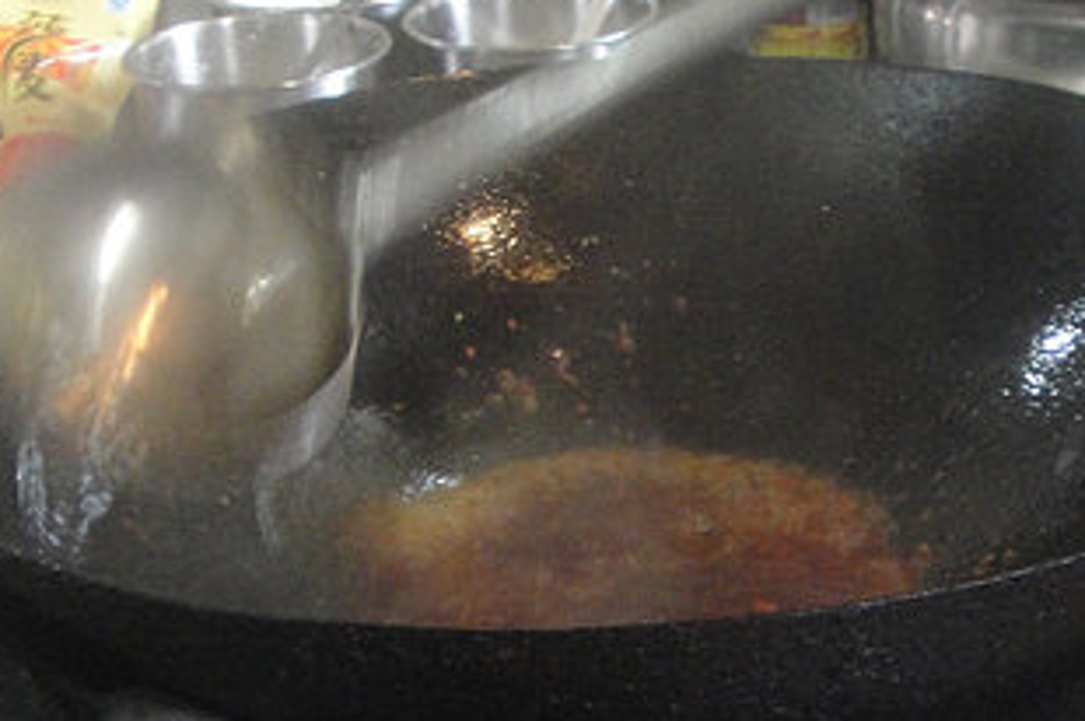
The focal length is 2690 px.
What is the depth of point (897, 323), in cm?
83.5
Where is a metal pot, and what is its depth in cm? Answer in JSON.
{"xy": [789, 337], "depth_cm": 84.1}
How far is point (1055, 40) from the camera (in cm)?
90.2
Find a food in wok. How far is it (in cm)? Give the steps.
Location: (621, 544)
Endpoints: (341, 558), (894, 537)
Apparent span = sqrt((894 - 341)**2 + (558 - 537)**2) = 553 px
Real span ~ 15.6 cm
Distance from the camera = focal length * real span / apparent span = 2690 * 15.6 / 553 = 75.9 cm
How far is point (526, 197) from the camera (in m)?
0.85
